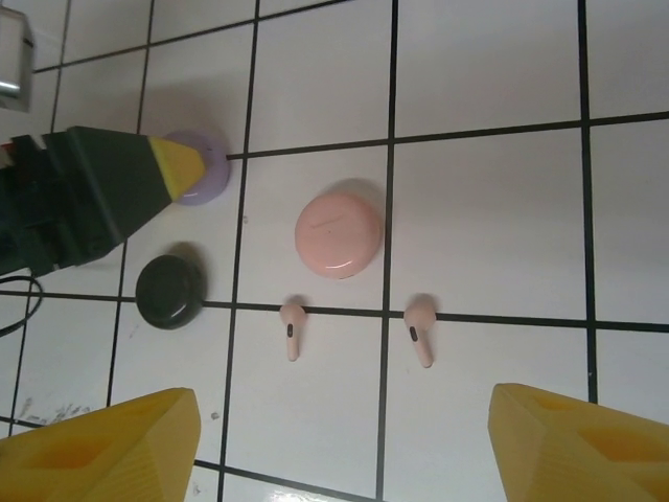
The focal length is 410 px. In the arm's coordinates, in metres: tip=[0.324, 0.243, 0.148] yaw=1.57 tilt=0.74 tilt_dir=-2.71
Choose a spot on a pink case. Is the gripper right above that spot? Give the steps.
Pink case: pixel (338, 237)
Going straight down, the gripper lands at: (435, 366)
Offset right in the image ≈ -0.045 m
Offset up in the image ≈ 0.069 m
Image right, in the arm's axes = (cos(yaw), sin(yaw)) = (cos(1.57), sin(1.57)) = (0.001, 1.000)
Image up, in the arm's axes = (-sin(yaw), cos(yaw)) = (-1.000, 0.001)
Move = offset right × image right + offset up × image up = -0.045 × (0.001, 1.000) + 0.069 × (-1.000, 0.001) = (-0.069, -0.045) m
Target = tip + move = (0.324, 0.243) + (-0.069, -0.045) = (0.255, 0.198) m
Length of the move = √((-0.069)² + (-0.045)²) = 0.082 m
Lined up (within 0.02 m)? 0.082 ≥ 0.02, so no
